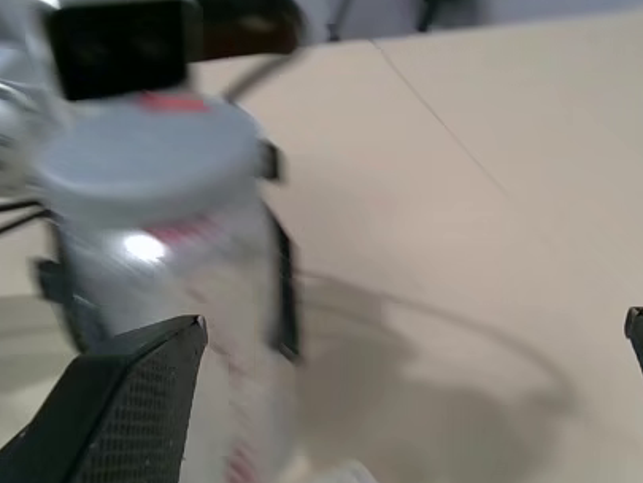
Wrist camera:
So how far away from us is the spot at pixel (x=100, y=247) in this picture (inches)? Roughly 5.5 in from the viewpoint.
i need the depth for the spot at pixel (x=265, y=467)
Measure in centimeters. Looks like 18.2 cm.
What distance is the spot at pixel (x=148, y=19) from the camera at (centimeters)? It's roughly 17.9 cm from the lens.
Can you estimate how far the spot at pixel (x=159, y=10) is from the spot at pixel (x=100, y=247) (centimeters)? About 7.4 cm.
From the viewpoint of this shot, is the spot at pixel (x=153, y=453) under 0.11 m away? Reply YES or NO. YES
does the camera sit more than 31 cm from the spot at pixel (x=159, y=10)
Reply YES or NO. NO
